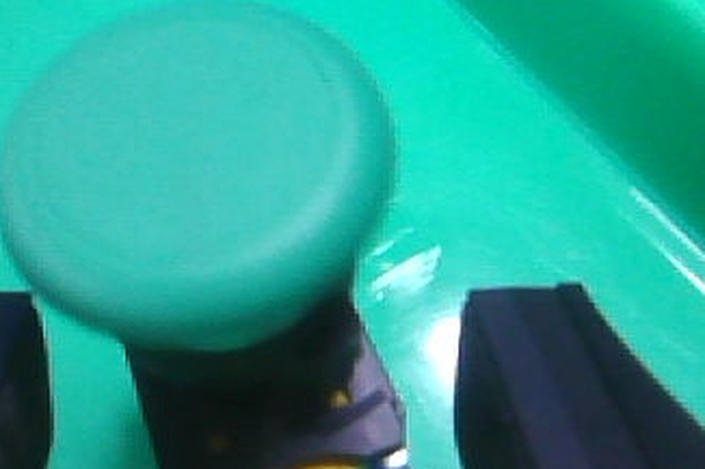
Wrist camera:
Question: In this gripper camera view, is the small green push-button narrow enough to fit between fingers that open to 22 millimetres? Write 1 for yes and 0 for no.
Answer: 0

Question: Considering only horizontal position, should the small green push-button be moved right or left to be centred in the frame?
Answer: Right

